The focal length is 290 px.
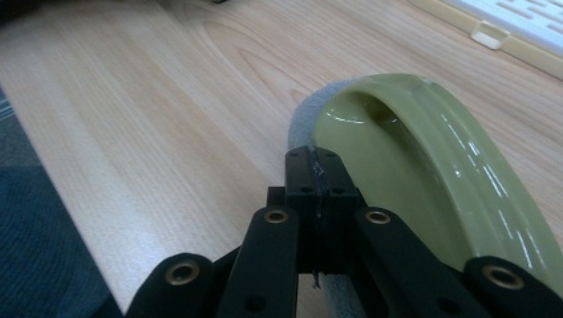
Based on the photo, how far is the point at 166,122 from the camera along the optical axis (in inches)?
6.18

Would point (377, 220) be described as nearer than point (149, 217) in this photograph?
Yes

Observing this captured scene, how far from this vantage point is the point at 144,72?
17.7 centimetres

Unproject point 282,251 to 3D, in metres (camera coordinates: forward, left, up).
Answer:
(0.061, 0.000, -0.020)

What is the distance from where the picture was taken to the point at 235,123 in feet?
0.512

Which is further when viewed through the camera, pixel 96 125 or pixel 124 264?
pixel 96 125

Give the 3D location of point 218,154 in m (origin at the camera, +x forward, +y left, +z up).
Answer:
(0.147, 0.032, 0.002)

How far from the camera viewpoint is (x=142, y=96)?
6.58 inches

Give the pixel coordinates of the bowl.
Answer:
[425, 179]

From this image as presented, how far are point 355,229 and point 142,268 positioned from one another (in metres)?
0.094

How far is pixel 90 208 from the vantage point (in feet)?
0.436

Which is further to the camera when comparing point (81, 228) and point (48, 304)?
point (48, 304)

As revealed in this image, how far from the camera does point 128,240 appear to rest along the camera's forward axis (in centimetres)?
12.5

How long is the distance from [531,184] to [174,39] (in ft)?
0.720

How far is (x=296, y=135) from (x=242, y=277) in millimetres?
96

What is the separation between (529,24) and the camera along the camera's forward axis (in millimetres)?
173

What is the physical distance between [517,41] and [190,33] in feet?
0.677

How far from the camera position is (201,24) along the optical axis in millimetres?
200
